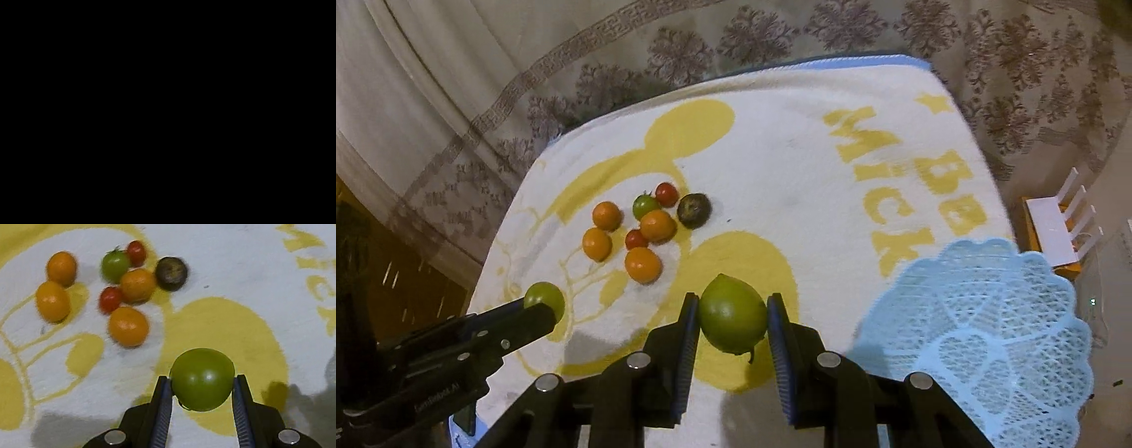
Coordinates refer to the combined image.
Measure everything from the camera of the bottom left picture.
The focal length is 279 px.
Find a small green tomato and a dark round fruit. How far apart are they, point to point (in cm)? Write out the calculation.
Small green tomato: at (115, 265), depth ≈ 28.7 cm
Dark round fruit: at (172, 273), depth ≈ 30.3 cm
Gap in the image plane ≈ 6.1 cm
Depth gap = 30.3 − 28.7 = 1.6 cm
Distance = √(gap in the image plane² + depth gap²) = √(6.1² + 1.6²) = 6.3 cm
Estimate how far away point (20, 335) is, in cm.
24.7
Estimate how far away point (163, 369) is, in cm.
27.2
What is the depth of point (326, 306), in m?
0.353
